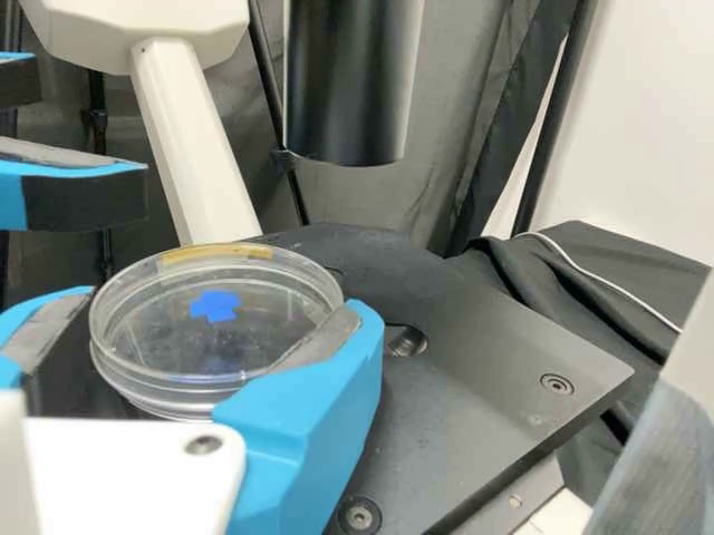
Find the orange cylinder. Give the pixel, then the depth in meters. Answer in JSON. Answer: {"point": null, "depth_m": null}
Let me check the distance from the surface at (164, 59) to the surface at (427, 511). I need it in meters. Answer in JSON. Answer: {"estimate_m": 0.302}
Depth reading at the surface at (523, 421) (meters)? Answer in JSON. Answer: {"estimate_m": 0.184}
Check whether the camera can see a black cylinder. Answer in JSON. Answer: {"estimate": true}
